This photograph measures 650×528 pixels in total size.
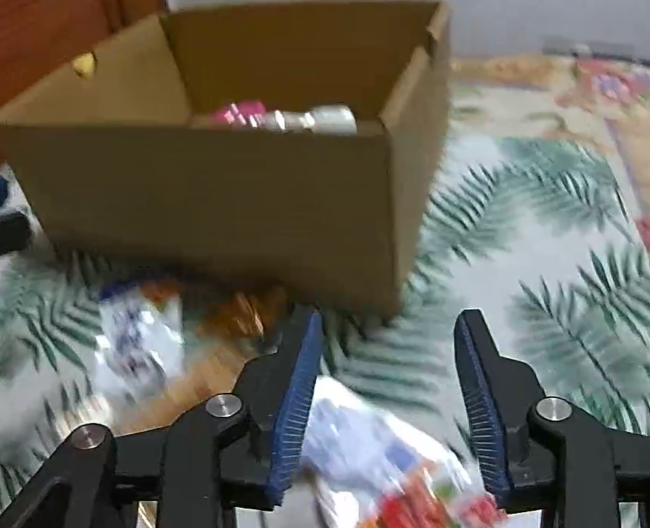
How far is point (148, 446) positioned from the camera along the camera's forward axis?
0.252ft

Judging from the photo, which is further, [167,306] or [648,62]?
[648,62]

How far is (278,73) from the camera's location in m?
0.420

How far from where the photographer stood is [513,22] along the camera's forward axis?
1.636 m

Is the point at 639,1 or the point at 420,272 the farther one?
the point at 639,1

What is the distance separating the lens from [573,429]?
0.068 metres

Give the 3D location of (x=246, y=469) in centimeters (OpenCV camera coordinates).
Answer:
(-1.4, 3.5, 7.2)

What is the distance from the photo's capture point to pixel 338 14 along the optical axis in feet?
1.180

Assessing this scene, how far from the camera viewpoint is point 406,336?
0.830 ft

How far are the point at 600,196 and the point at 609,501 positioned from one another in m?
0.319

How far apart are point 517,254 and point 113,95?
0.371 m

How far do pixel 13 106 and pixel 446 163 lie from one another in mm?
359

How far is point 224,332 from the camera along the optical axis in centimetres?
26.3

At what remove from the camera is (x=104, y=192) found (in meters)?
0.266

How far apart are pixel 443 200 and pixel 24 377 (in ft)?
1.074

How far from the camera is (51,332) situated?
28.5 cm

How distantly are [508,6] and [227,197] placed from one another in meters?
1.883

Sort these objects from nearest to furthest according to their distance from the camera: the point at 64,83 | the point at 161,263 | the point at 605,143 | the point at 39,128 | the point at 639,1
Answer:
the point at 39,128 < the point at 161,263 < the point at 64,83 < the point at 605,143 < the point at 639,1

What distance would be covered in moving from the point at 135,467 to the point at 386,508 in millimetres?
137

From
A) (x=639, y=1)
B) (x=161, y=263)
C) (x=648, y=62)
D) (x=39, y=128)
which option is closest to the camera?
(x=39, y=128)

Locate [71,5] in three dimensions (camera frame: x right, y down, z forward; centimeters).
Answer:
(-65.5, -59.8, 88.8)

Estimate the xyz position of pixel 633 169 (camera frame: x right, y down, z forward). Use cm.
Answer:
(57.9, -16.5, 71.9)

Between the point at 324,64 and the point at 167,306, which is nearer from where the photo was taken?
the point at 167,306
